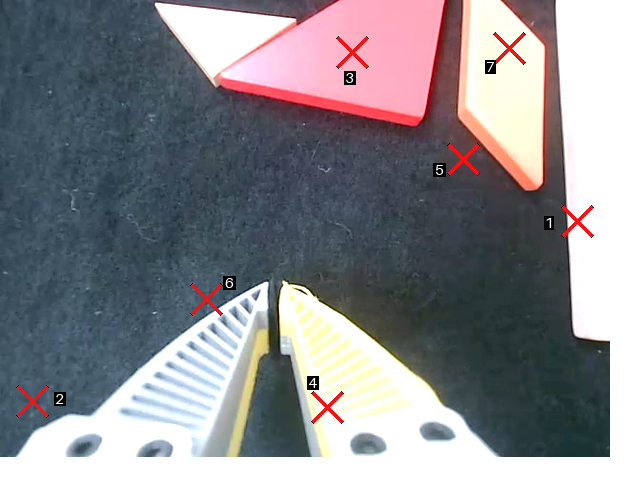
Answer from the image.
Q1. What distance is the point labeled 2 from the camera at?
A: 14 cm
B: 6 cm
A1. A: 14 cm

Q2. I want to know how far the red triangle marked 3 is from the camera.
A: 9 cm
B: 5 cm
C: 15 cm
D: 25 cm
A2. C: 15 cm

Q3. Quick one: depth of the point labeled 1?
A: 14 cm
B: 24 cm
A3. A: 14 cm

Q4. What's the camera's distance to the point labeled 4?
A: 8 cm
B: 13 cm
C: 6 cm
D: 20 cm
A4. A: 8 cm

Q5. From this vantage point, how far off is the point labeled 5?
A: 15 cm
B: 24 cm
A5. A: 15 cm

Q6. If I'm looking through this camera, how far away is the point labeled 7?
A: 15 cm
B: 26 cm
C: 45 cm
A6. A: 15 cm

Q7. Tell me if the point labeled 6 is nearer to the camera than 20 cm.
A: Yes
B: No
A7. A: Yes

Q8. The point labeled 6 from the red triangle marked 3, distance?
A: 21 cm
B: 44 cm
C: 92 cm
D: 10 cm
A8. D: 10 cm

